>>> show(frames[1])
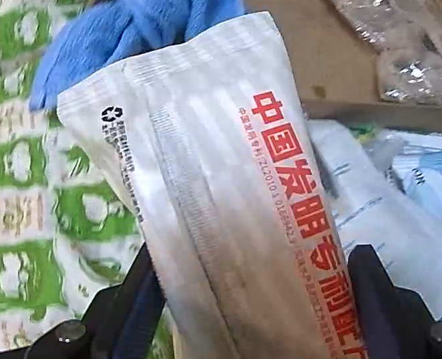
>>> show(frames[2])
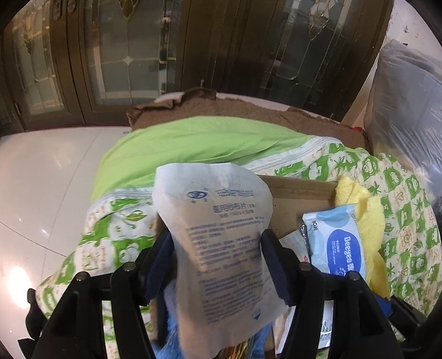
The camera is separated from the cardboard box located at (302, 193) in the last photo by 203 mm.
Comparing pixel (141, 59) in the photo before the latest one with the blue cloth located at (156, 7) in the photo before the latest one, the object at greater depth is the blue cloth located at (156, 7) in the photo before the latest one.
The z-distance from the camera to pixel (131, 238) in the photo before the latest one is 202 mm.
